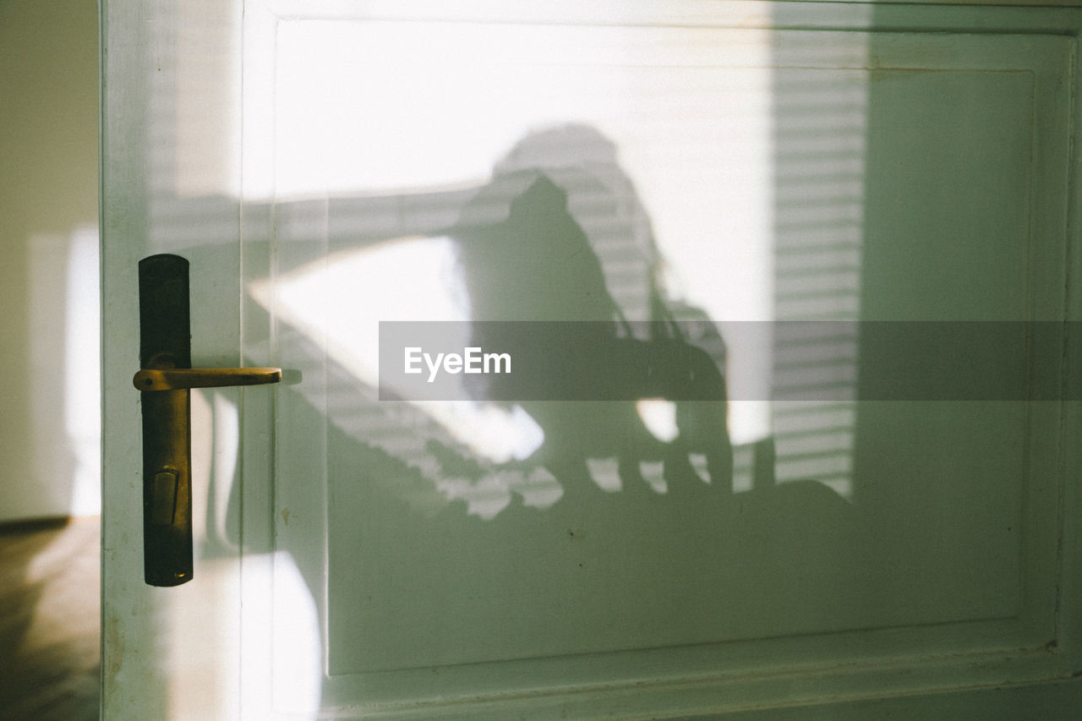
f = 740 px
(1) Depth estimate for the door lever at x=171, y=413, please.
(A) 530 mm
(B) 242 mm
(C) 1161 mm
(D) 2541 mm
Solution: A
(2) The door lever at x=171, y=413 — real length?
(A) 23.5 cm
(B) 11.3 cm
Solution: A
